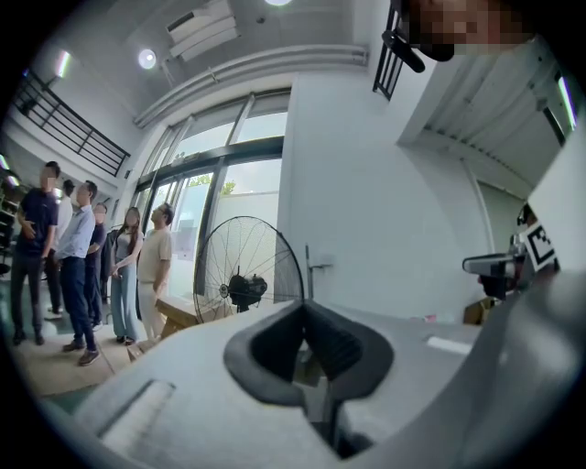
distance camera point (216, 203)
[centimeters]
148.9 centimeters
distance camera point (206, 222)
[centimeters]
140.1 centimeters
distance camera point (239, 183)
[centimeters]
154.4 centimeters
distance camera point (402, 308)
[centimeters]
78.7 centimeters
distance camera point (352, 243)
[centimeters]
93.7 centimeters
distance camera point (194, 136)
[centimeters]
194.9 centimeters
